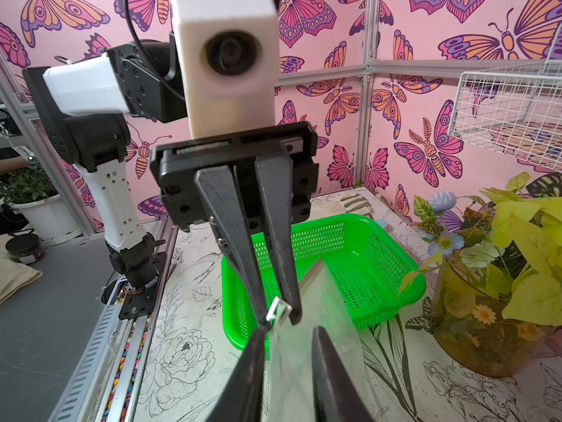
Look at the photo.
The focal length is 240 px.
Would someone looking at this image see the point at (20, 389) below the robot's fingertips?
yes
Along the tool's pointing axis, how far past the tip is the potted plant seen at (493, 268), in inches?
8.0
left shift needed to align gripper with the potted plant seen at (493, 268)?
no
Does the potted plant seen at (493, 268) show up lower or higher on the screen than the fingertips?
higher
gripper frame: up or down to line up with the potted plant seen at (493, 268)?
down
